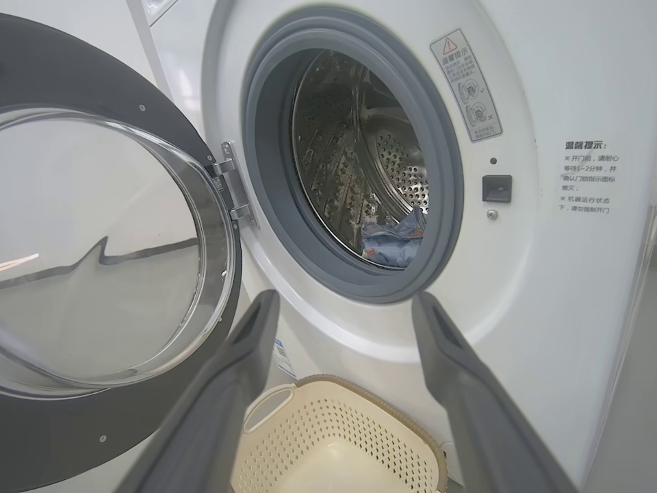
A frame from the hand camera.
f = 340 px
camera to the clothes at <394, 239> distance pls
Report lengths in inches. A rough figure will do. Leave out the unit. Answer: 20
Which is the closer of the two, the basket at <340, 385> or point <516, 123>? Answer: point <516, 123>
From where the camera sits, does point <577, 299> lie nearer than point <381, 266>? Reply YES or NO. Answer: YES.
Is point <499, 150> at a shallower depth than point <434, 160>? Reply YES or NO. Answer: YES.
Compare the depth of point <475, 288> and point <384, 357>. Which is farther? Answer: point <384, 357>
